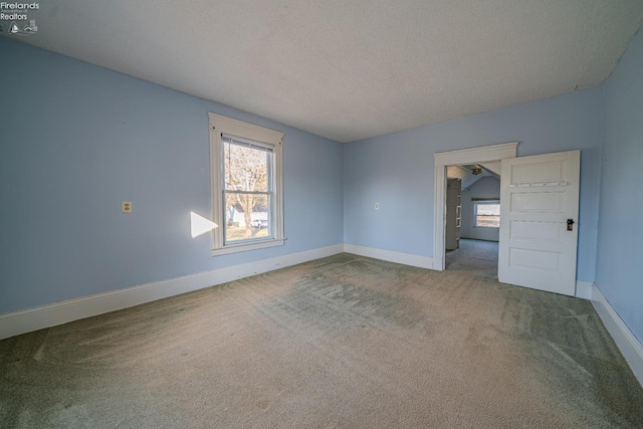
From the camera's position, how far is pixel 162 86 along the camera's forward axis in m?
2.81

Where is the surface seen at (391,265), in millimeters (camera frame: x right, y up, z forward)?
(1355, -994, 4344)

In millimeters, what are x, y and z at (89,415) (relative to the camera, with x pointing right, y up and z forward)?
(-1331, -1155, 1287)

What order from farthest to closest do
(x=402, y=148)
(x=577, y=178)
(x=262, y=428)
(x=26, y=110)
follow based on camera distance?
(x=402, y=148) > (x=577, y=178) > (x=26, y=110) > (x=262, y=428)

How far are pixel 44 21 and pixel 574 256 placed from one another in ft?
19.5

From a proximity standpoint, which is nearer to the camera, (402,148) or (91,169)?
(91,169)

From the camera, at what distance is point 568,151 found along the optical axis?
114 inches

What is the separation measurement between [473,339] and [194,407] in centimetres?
223

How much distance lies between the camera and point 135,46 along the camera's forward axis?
6.84 ft

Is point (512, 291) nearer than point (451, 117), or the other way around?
point (512, 291)

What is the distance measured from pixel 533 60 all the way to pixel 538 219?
2.02 meters

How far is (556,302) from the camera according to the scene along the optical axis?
106 inches

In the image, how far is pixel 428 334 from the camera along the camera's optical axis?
2.10 metres

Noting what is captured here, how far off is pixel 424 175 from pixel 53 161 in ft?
16.3

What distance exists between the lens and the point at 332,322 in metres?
2.31

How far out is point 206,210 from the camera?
322 cm

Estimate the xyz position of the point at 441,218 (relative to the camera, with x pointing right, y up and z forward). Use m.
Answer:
(2.14, -0.07, 3.99)

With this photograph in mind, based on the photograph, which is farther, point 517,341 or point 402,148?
point 402,148

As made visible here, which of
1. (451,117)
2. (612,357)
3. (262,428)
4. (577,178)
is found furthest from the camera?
(451,117)

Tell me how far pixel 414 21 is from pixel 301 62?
3.51 ft

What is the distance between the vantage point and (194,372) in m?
1.63

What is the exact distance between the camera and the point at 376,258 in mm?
4859

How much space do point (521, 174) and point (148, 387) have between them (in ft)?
15.4
